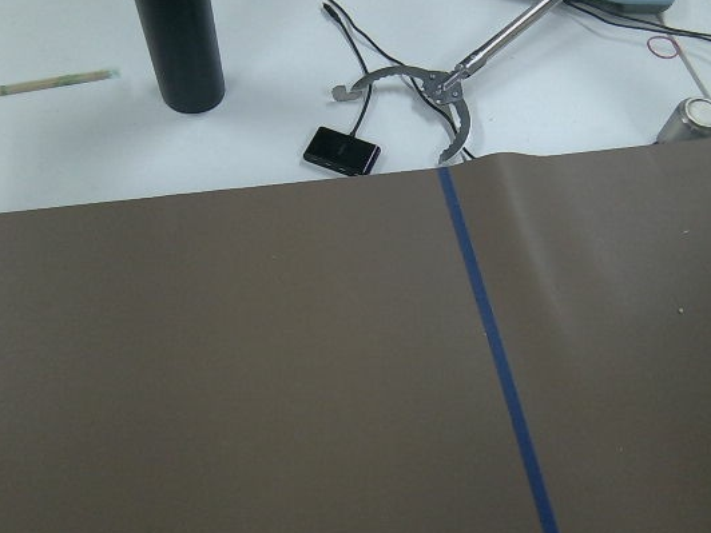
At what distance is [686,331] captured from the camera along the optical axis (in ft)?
1.579

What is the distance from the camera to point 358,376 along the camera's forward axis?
1.480ft

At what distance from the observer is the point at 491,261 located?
1.660 feet

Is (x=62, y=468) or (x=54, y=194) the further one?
(x=54, y=194)

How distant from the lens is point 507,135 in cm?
71.8

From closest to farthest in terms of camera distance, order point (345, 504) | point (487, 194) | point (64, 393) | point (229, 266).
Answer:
point (345, 504) → point (64, 393) → point (229, 266) → point (487, 194)

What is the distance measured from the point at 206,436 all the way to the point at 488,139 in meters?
0.466

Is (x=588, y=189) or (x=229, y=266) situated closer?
(x=229, y=266)

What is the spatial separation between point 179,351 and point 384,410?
154 millimetres

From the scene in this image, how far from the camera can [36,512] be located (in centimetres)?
39.5

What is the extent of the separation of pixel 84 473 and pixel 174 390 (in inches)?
2.98

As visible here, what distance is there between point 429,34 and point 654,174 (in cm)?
36.5

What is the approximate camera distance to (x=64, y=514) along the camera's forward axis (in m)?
0.395

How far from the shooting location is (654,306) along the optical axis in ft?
1.613

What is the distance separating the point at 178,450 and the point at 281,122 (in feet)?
1.342

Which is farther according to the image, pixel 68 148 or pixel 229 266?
pixel 68 148

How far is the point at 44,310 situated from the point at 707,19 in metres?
0.899

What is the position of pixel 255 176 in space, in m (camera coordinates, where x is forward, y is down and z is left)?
(0.669, -0.095, 0.106)

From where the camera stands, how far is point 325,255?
501 millimetres

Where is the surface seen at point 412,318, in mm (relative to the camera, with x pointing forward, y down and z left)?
(476, 40, -44)

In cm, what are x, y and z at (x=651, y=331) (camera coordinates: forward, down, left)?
(48.0, 5.2, -23.4)

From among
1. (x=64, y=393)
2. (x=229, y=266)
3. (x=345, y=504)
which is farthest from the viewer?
(x=229, y=266)

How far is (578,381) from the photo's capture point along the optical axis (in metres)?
0.456
